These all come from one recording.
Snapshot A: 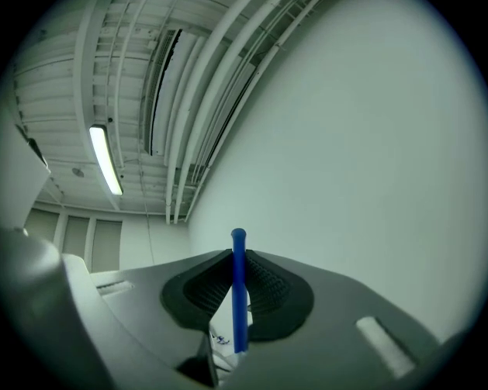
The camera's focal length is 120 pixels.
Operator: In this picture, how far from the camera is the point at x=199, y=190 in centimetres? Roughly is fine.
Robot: 190 cm
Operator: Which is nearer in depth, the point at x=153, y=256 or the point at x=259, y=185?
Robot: The point at x=259, y=185
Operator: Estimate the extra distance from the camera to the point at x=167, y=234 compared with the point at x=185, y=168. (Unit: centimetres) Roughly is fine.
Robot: 97 cm
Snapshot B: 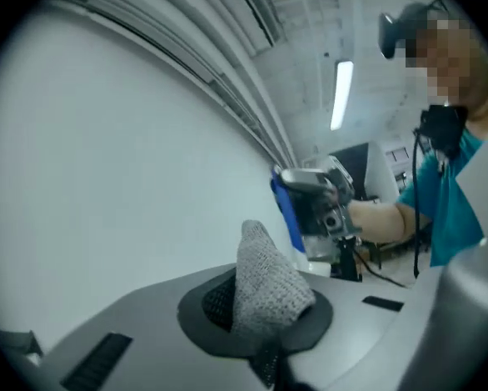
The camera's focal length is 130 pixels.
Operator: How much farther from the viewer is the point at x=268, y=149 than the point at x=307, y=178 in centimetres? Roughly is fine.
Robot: 192 cm
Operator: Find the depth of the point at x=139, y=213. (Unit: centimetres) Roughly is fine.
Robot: 41 cm
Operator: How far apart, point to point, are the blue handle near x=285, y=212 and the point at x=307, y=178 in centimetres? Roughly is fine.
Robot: 6 cm
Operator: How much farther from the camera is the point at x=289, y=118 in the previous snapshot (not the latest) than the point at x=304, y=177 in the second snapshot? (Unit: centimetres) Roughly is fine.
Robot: 40 cm
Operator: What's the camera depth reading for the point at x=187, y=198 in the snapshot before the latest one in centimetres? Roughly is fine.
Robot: 228 cm
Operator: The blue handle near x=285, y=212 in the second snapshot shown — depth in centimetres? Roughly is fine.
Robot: 16 cm
